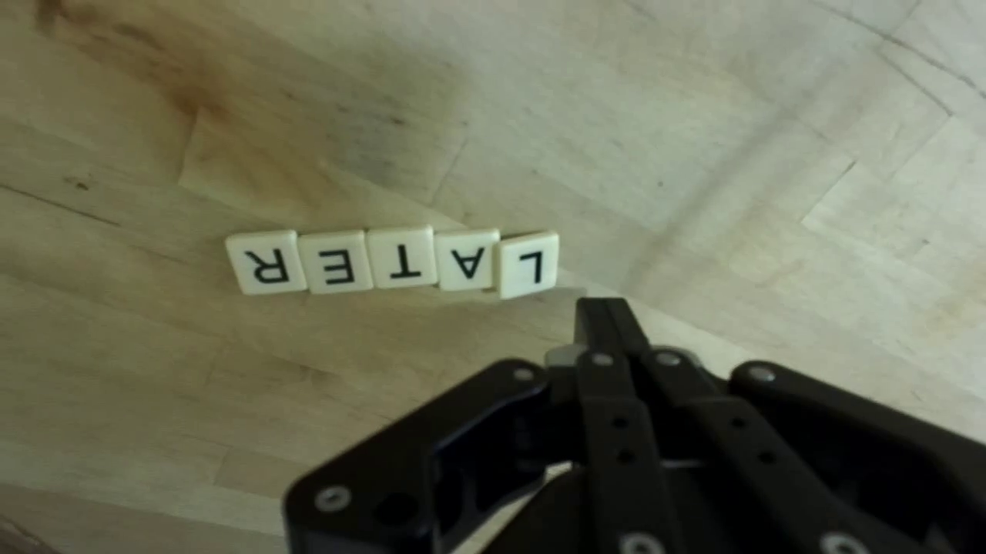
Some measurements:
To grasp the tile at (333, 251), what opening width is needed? 18 mm
